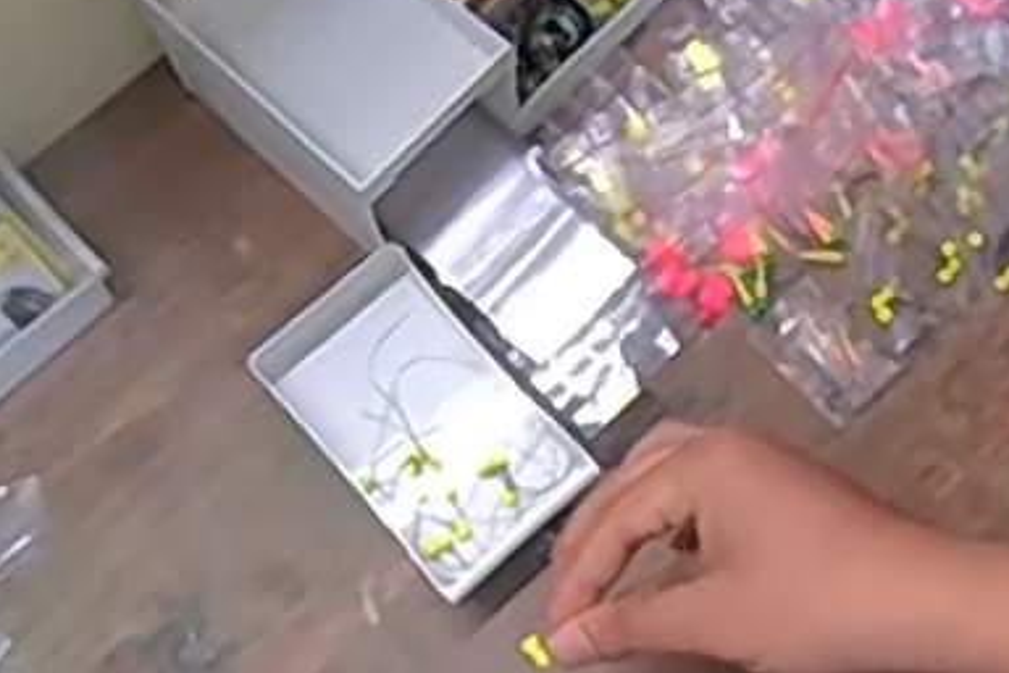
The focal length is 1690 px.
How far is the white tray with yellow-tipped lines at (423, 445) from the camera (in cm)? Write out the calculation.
Endpoints: (313, 301), (528, 543)
Real span ≈ 13.9 cm
Span in pixels = √((528 - 313)² + (543 - 301)²) = 324 px
Distance from the camera = focal length · real span / span in pixels = 1690 · 13.9 / 324 = 72.5 cm
